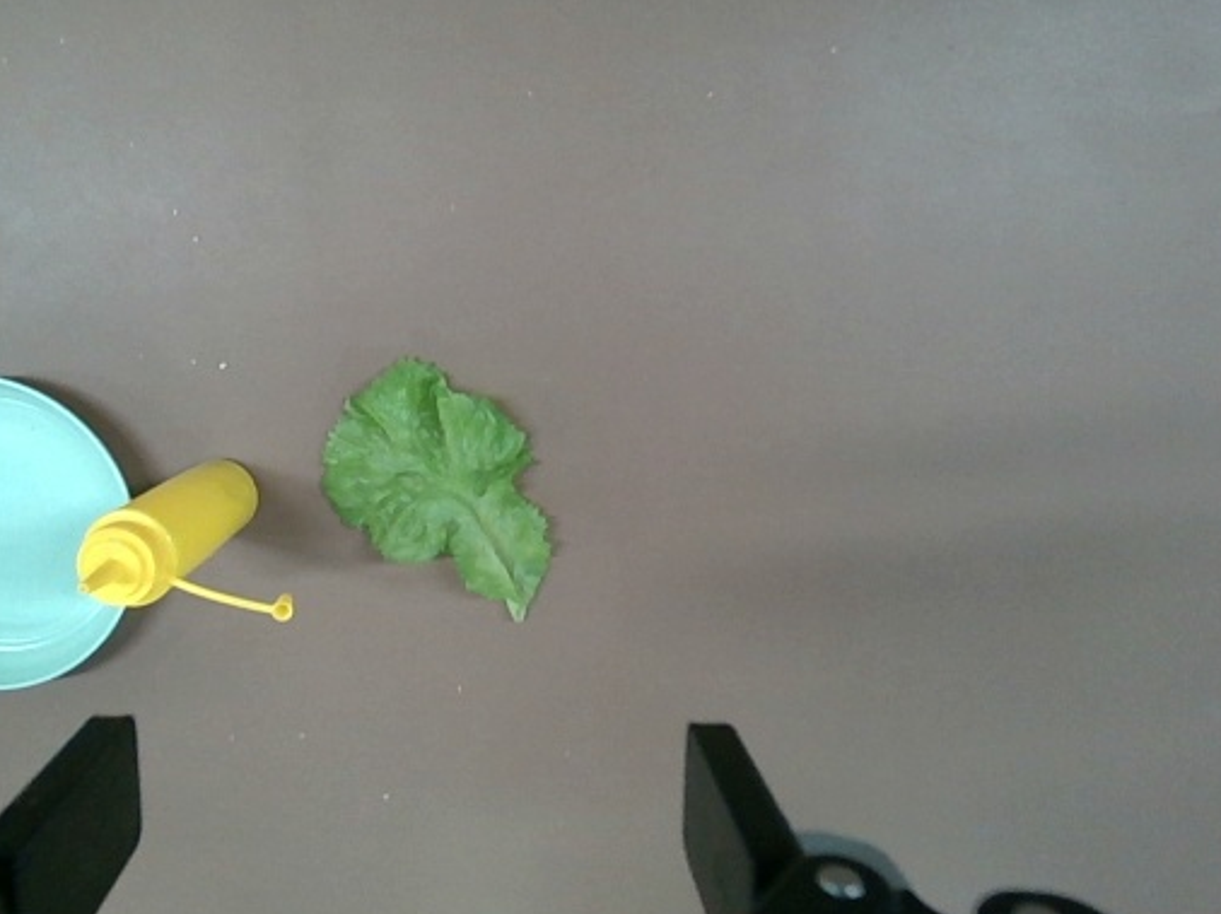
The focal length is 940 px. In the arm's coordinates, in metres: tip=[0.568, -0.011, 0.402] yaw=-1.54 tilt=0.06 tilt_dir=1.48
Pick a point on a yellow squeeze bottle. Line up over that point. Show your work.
Yellow squeeze bottle: pixel (141, 551)
Going straight down, the gripper lands at: (494, 435)
Error right in the picture ≈ -0.159 m
Error up in the picture ≈ -0.034 m
Picture right, in the arm's axes = (cos(yaw), sin(yaw)) = (cos(-1.54), sin(-1.54)) = (0.031, -1.000)
Picture up, in the arm's axes = (-sin(yaw), cos(yaw)) = (1.000, 0.031)
Move = error right * picture right + error up * picture up = -0.159 * (0.031, -1.000) + (-0.034) * (1.000, 0.031) = (-0.039, 0.158) m
Goal = tip + move = (0.568, -0.011) + (-0.039, 0.158) = (0.529, 0.147) m
Length of the move = sqrt((-0.039)^2 + 0.158^2) = 0.163 m
Lined up already (within 0.02 m)? 0.163 >= 0.02, so no
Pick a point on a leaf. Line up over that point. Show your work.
Leaf: pixel (423, 459)
Going straight down, the gripper lands at: (494, 435)
Error right in the picture ≈ -0.044 m
Error up in the picture ≈ -0.016 m
Picture right, in the arm's axes = (cos(yaw), sin(yaw)) = (cos(-1.54), sin(-1.54)) = (0.031, -1.000)
Picture up, in the arm's axes = (-sin(yaw), cos(yaw)) = (1.000, 0.031)
Move = error right * picture right + error up * picture up = -0.044 * (0.031, -1.000) + (-0.016) * (1.000, 0.031) = (-0.017, 0.044) m
Goal = tip + move = (0.568, -0.011) + (-0.017, 0.044) = (0.551, 0.033) m
Length of the move = sqrt((-0.017)^2 + 0.044^2) = 0.047 m
Lined up already (within 0.02 m)? 0.047 >= 0.02, so no
